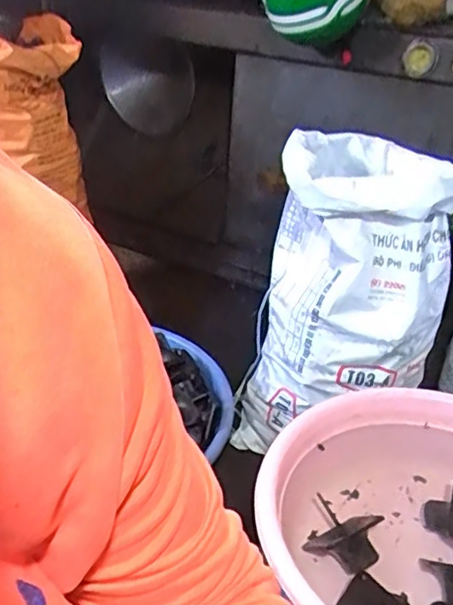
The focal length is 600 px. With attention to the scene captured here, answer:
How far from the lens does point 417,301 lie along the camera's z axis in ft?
4.302

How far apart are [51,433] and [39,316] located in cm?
4.1

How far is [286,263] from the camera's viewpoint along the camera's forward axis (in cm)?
139.7

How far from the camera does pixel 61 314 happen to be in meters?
0.203

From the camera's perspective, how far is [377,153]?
152.2 centimetres

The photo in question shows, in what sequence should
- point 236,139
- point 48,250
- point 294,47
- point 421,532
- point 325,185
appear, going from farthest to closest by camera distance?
1. point 236,139
2. point 294,47
3. point 325,185
4. point 421,532
5. point 48,250

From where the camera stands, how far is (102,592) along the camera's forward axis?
26.5 cm

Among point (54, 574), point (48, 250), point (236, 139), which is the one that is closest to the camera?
point (48, 250)

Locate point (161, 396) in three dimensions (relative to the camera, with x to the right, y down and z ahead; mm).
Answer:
(-28, 40, 253)

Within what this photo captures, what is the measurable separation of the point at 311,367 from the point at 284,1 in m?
1.031

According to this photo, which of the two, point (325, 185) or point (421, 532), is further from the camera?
point (325, 185)

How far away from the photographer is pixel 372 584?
0.670m

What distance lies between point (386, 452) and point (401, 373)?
0.583m

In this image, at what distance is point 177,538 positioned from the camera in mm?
275

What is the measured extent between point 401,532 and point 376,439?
13.1 centimetres

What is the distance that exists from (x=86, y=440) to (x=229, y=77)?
6.603ft

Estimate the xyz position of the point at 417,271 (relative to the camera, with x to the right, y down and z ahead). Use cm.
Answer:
(39.5, -6.0, 128.6)

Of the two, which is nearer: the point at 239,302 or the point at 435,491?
the point at 435,491

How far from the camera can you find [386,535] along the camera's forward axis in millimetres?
753

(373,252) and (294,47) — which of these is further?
(294,47)

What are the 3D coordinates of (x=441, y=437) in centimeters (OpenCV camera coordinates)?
(30.6, 19.3, 86.0)

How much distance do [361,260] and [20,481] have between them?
118.1 centimetres

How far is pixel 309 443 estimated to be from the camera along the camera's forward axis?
32.25 inches
